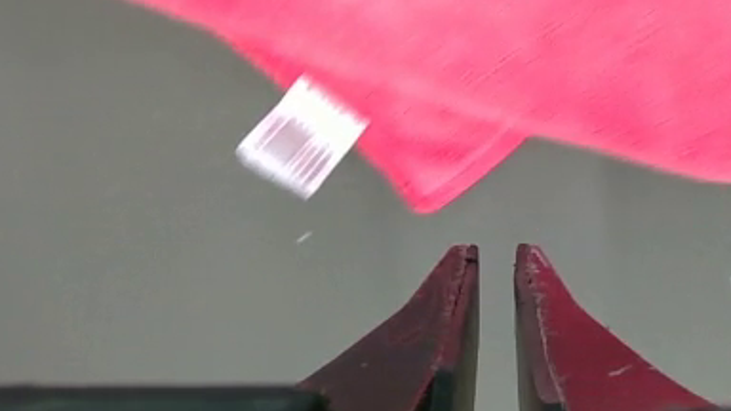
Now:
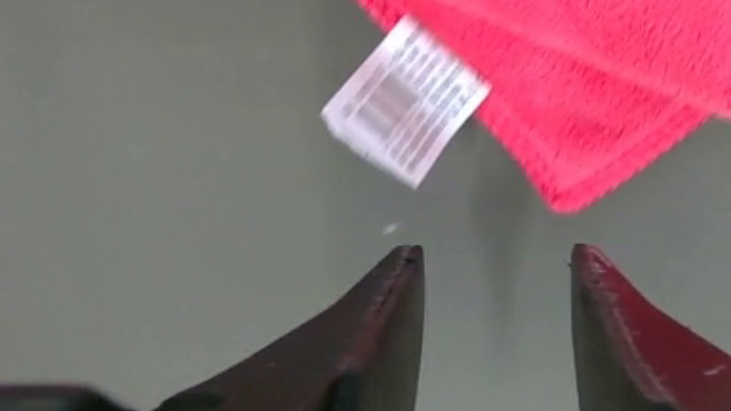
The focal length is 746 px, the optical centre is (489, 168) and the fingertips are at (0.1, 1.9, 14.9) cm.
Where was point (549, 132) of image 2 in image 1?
[410, 154]
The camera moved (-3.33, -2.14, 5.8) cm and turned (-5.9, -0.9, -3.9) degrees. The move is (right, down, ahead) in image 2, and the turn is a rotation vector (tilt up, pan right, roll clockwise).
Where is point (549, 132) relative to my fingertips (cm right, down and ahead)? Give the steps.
Same point in image 1: (410, 154)
Lens distortion: small
Corrected for the turn = (410, 154) rotated by (5.9, 0.9, 3.9) degrees = (425, 72)
Parallax in x = 425 - 549 = -124 px
Pixels from centre = 425 - 489 = -64 px
Depth = (focal length · move right - pixels from centre · move ahead) / parallax = (746 · (-3.33) - (-64) · 5.8) / (-124) = (-2484.18 - (-371.2)) / (-124) = -2112.98 / (-124) = 17.0 cm
Right of the camera = (x - centre x) · depth / focal length = (549 - 489) · 17.0 / 746 = 1.4 cm
Down from the camera = (y - centre y) · depth / focal length = (132 - 168) · 17.0 / 746 = -0.8 cm
Offset = (right, down, depth) - fingertips = (1.4, -0.8, 17.0) - (0.1, 1.9, 14.9) = (1.3, -2.7, 2.1) cm
Between the fingers? no
